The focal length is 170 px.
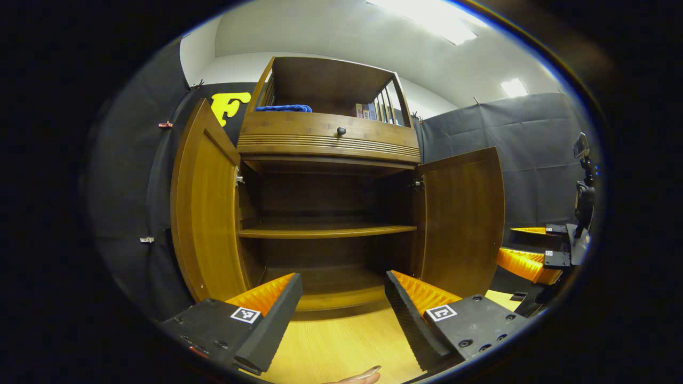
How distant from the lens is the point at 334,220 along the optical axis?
2.709 ft

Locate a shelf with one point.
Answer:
(325, 231)

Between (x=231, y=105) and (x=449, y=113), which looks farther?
(x=449, y=113)

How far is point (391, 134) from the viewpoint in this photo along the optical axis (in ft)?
1.66

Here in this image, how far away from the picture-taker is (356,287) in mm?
613

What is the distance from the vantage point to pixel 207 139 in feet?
0.53

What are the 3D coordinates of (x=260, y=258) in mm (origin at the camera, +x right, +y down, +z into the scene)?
(-345, 318, 641)

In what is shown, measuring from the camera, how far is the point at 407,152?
510mm

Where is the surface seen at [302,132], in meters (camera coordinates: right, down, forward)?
(-0.105, -0.199, 0.440)

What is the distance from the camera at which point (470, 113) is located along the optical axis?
901 mm

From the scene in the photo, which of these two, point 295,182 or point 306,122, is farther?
point 295,182

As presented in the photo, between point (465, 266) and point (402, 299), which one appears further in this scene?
point (465, 266)

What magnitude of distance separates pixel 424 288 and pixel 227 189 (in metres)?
0.36

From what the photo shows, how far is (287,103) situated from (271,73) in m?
0.26

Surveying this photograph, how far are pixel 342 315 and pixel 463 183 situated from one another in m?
0.61

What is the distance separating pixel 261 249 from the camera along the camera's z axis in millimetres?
698

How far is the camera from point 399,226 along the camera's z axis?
1.766 feet

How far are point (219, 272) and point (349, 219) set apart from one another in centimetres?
69.0
